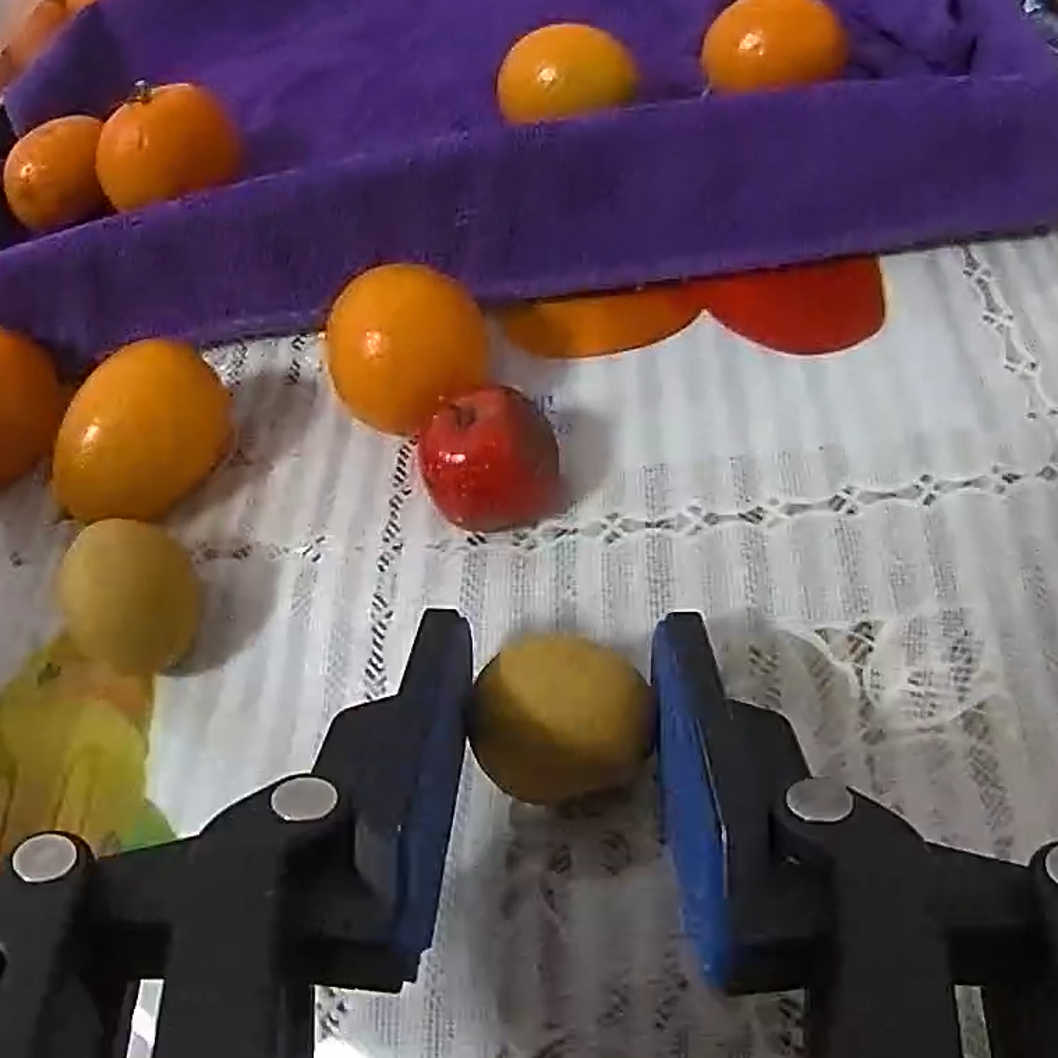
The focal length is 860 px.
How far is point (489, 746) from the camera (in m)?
0.109
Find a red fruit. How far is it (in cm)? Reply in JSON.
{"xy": [487, 448], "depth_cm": 14.0}
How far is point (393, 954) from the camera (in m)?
0.064
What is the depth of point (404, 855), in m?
0.072
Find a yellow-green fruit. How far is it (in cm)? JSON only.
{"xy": [556, 713], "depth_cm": 10.7}
